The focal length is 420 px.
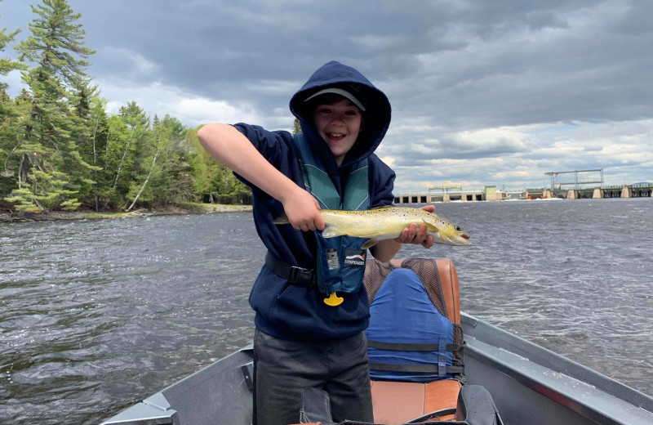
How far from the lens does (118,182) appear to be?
70.1 metres

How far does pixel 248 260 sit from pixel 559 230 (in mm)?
32604

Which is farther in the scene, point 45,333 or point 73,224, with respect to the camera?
point 73,224

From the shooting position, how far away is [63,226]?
146 ft

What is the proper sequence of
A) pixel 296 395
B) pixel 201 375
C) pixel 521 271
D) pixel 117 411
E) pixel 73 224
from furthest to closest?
pixel 73 224, pixel 521 271, pixel 117 411, pixel 201 375, pixel 296 395

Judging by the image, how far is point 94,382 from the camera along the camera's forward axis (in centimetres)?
763

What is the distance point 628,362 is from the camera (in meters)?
8.77

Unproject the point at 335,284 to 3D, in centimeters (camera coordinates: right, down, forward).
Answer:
(5, 41, 241)

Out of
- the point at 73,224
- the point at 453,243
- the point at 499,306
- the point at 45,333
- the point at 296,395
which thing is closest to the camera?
the point at 296,395

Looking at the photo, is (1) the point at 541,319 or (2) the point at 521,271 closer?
(1) the point at 541,319

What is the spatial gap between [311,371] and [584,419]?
2.31 meters

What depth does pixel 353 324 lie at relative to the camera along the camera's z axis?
8.21 ft

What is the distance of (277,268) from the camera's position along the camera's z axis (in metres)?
2.44

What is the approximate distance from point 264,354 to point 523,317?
11.3m

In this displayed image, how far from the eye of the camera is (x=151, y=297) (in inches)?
579

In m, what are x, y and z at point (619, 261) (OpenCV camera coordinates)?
(14.99, 2.49, 21.55)

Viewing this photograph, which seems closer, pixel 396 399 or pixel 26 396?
pixel 396 399

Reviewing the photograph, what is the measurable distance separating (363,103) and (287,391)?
1.80 metres

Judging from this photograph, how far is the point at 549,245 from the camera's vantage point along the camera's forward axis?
2878 centimetres

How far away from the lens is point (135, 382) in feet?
25.3

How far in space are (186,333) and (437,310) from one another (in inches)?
303

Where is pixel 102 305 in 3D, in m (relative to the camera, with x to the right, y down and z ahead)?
(-7.18, 2.97, 13.48)

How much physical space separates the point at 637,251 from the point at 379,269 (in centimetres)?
2642
